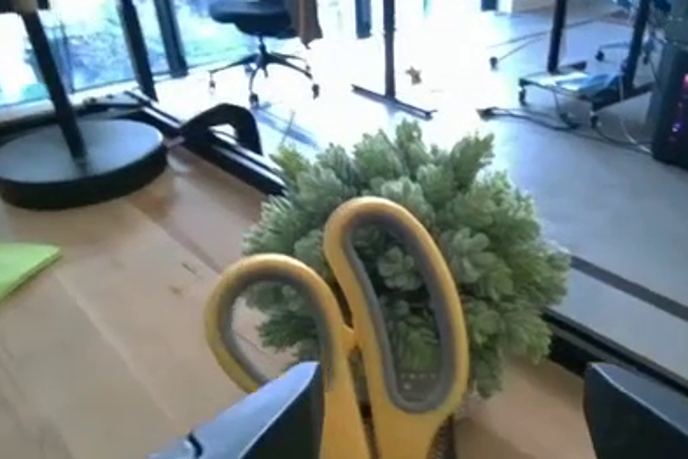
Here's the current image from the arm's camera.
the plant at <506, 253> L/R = right
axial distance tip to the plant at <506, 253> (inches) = 5.2
